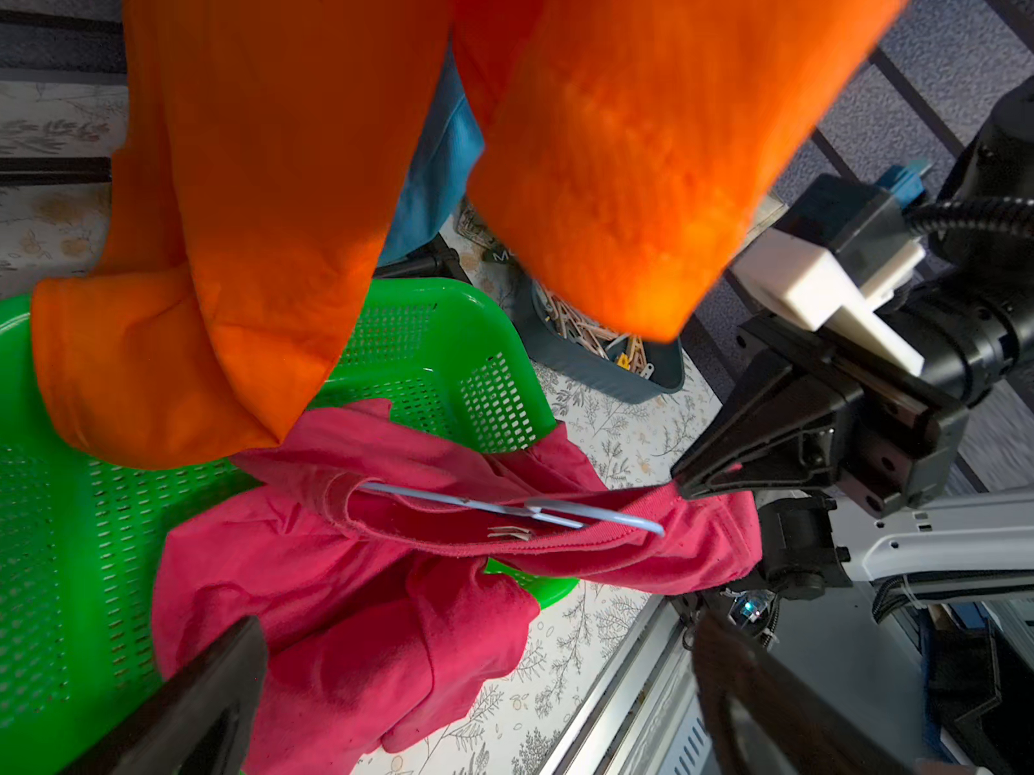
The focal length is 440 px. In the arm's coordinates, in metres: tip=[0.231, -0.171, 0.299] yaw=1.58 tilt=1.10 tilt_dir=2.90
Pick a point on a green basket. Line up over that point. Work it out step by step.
Green basket: at (25, 585)
Spot straight below the gripper: (316, 665)
Gap right in the picture: about -0.149 m
Gap up in the picture: about 0.031 m
Picture right, in the arm's axes = (cos(yaw), sin(yaw)) = (cos(1.58), sin(1.58)) = (-0.009, 1.000)
Picture up, in the arm's axes = (-sin(yaw), cos(yaw)) = (-1.000, -0.009)
Move = gap right * picture right + gap up * picture up = -0.149 * (-0.009, 1.000) + 0.031 * (-1.000, -0.009) = (-0.030, -0.149) m
Target = tip + move = (0.231, -0.171) + (-0.030, -0.149) = (0.201, -0.320) m
Length of the move = sqrt((-0.030)^2 + (-0.149)^2) = 0.152 m
Lined up before the move (within 0.02 m)? 0.152 >= 0.02, so no
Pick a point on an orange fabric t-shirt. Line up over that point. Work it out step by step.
Orange fabric t-shirt: at (245, 221)
Spot straight below the gripper: (316, 665)
Gap right in the picture: about -0.079 m
Gap up in the picture: about 0.130 m
Picture right, in the arm's axes = (cos(yaw), sin(yaw)) = (cos(1.58), sin(1.58)) = (-0.009, 1.000)
Picture up, in the arm's axes = (-sin(yaw), cos(yaw)) = (-1.000, -0.009)
Move = gap right * picture right + gap up * picture up = -0.079 * (-0.009, 1.000) + 0.130 * (-1.000, -0.009) = (-0.129, -0.080) m
Target = tip + move = (0.231, -0.171) + (-0.129, -0.080) = (0.102, -0.251) m
Length of the move = sqrt((-0.129)^2 + (-0.080)^2) = 0.152 m
Lined up before the move (within 0.02 m)? 0.152 >= 0.02, so no
